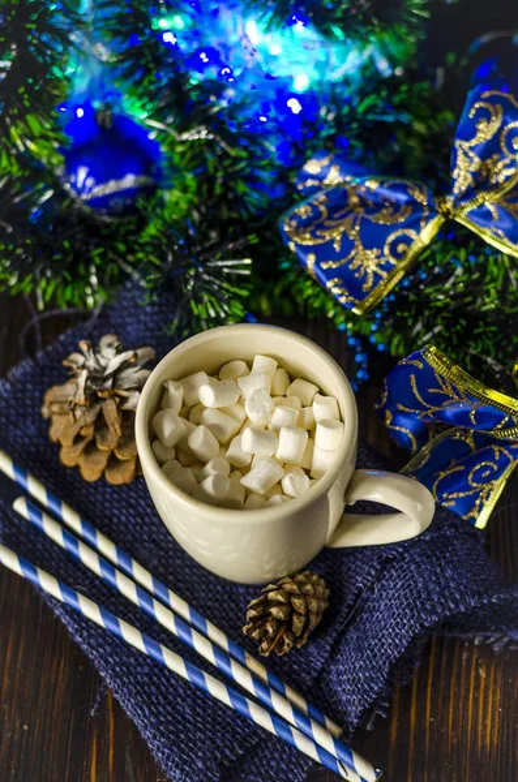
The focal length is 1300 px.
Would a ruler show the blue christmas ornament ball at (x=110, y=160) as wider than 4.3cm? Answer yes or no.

Yes.

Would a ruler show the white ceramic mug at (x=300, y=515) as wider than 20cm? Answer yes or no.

No.

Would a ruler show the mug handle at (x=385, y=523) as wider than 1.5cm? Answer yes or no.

Yes.

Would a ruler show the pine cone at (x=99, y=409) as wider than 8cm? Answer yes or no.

No.

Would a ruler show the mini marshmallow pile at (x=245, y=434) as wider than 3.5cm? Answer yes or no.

Yes.

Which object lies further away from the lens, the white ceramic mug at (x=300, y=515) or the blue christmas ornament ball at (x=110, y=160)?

The blue christmas ornament ball is the farther one.

